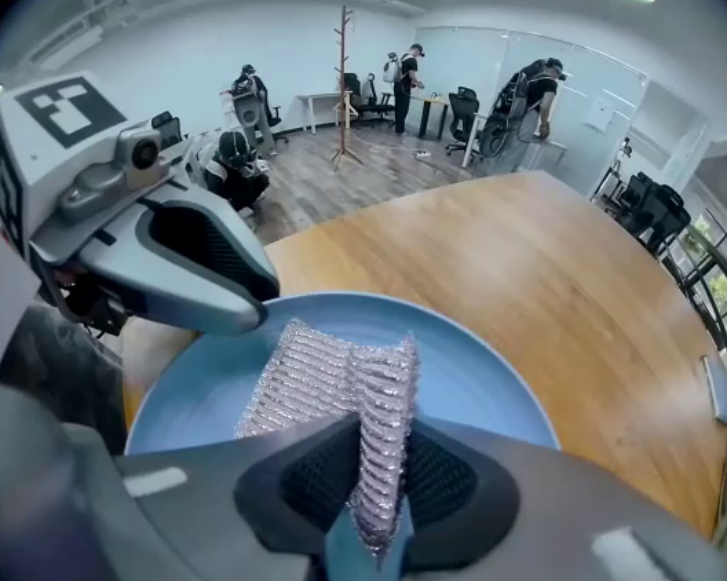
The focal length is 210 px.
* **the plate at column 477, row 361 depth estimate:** 11 centimeters
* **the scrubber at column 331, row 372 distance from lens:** 12 centimeters
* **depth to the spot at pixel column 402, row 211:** 26 centimeters
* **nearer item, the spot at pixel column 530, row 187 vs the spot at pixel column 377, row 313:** the spot at pixel column 377, row 313
